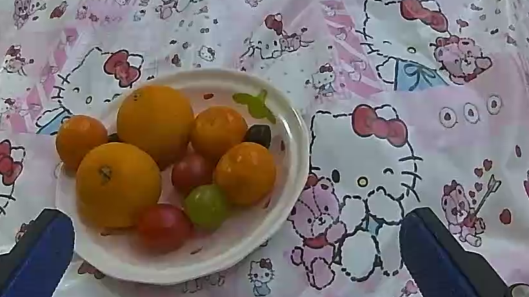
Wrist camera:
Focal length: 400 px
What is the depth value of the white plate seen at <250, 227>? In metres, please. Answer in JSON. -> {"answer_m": 0.250}
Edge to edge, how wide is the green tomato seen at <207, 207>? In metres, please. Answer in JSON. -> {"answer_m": 0.028}
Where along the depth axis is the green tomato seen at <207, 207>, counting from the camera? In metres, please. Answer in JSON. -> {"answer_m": 0.256}
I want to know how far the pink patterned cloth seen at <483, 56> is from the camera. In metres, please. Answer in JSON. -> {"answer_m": 0.294}
